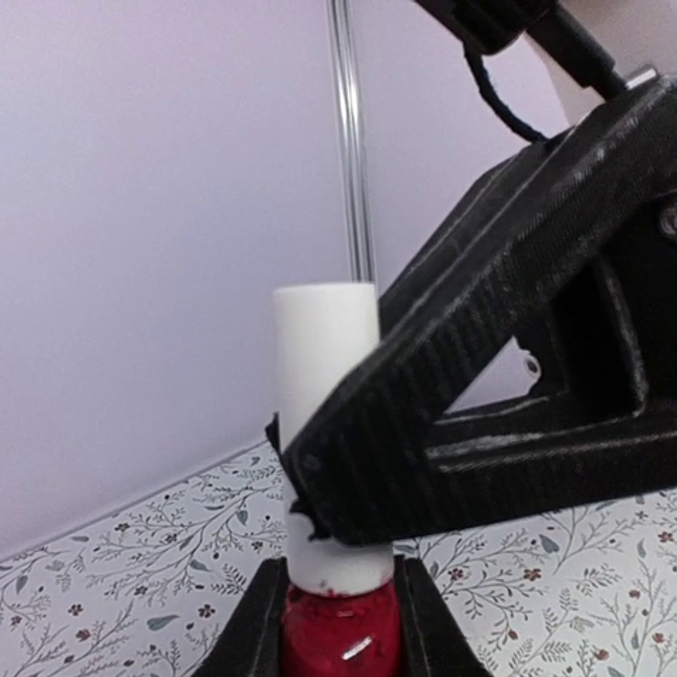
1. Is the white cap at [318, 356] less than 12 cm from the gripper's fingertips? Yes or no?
Yes.
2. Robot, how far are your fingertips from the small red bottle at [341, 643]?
Approximately 33 mm.
